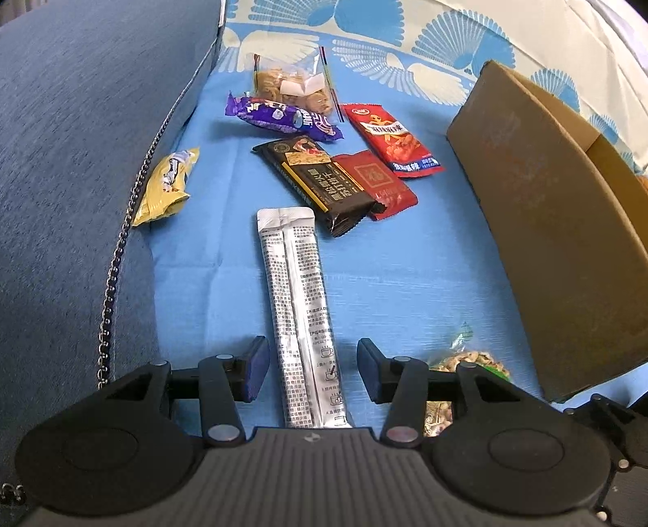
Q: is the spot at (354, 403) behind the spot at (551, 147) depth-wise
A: No.
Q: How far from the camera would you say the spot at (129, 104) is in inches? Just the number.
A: 5.3
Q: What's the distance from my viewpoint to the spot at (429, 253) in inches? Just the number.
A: 9.2
